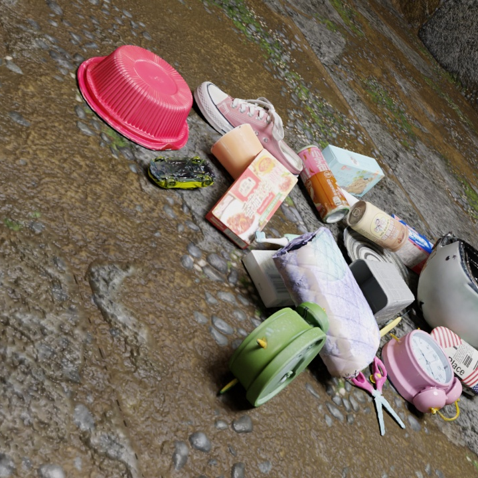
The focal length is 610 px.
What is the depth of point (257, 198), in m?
0.909
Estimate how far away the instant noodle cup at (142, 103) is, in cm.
92.8
